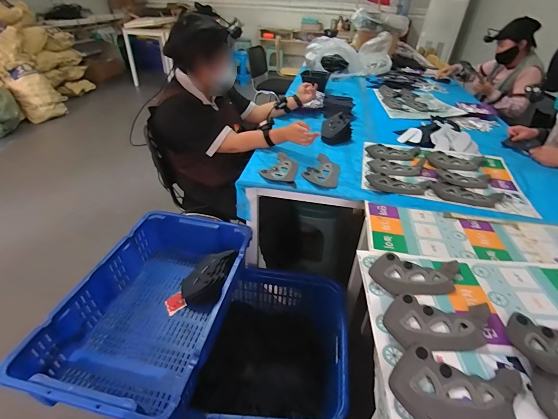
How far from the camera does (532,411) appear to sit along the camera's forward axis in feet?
1.568

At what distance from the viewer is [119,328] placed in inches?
38.08

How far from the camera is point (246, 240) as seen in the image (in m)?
1.101

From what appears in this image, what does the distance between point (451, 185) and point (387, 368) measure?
76.6 cm

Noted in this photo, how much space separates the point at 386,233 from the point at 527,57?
6.851 feet

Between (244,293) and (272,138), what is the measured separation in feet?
2.102

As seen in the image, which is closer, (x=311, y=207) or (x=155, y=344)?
(x=155, y=344)

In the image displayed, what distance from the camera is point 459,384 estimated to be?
0.506 metres

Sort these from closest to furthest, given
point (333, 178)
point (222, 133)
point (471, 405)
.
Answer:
1. point (471, 405)
2. point (333, 178)
3. point (222, 133)

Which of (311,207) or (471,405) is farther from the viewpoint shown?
(311,207)

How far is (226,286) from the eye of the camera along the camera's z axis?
2.983 ft

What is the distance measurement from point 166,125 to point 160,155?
0.133m

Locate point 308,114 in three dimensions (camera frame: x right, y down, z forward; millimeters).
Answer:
(160, -519, 1651)

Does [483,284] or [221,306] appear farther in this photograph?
[221,306]

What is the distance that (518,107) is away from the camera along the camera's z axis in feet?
6.638

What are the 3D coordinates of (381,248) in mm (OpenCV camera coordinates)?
(266, 102, 784)

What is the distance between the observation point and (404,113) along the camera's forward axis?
1740mm

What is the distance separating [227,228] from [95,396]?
64.2 centimetres

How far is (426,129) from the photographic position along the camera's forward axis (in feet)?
4.577

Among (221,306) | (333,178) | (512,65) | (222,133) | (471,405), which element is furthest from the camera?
(512,65)

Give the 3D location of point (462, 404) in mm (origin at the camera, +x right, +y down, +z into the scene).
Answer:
(291, 309, 481)

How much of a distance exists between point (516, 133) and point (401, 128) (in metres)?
0.512

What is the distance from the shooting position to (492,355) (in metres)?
0.558
